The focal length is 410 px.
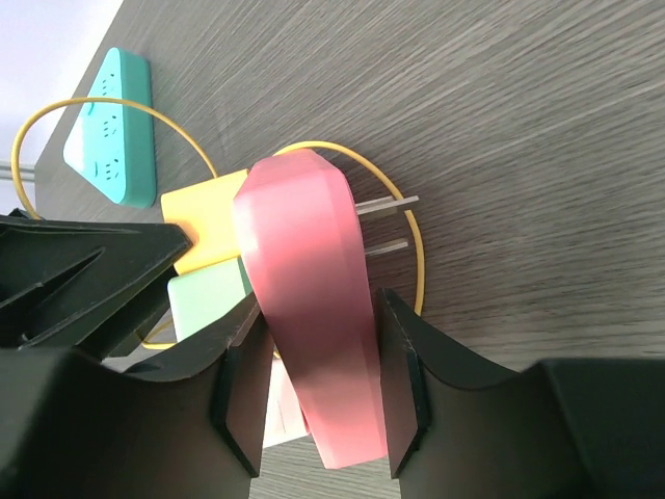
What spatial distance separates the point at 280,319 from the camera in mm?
111

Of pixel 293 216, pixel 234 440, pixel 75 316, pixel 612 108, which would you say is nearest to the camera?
pixel 234 440

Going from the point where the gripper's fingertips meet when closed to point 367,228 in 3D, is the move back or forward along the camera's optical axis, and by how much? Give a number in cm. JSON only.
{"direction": "forward", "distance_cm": 5.5}

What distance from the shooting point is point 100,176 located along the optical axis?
0.380 metres

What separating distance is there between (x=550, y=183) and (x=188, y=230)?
5.81 inches

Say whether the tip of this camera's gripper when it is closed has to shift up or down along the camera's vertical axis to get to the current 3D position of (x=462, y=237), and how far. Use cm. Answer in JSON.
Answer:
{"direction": "up", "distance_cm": 2.3}

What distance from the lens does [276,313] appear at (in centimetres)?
11.0

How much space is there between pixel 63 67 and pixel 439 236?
610 millimetres

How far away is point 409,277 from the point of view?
187 mm

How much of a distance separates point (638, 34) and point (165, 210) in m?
0.190

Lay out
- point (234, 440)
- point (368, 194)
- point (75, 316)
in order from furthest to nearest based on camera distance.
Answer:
1. point (368, 194)
2. point (75, 316)
3. point (234, 440)

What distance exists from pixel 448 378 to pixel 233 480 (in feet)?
0.159

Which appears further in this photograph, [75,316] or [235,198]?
[75,316]

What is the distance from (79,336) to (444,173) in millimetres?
167

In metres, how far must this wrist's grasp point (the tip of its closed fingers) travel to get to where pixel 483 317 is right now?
0.065

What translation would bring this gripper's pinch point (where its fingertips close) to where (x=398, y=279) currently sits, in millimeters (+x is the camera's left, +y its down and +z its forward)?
(-33, -4, 42)

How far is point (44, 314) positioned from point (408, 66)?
192 mm

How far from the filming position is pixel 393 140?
19.4 centimetres

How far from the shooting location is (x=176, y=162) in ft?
1.157

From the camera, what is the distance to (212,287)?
0.550 feet

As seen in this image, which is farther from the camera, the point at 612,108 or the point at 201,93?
the point at 201,93

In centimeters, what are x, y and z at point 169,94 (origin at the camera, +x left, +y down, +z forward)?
(14.7, -13.9, 36.3)

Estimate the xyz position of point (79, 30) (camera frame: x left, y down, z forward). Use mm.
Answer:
(311, -267, 492)

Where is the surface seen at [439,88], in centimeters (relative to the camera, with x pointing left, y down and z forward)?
(-4.6, -7.0, 17.7)

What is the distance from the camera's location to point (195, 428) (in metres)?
0.054

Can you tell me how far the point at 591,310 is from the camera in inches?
5.36

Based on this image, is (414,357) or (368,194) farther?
(368,194)
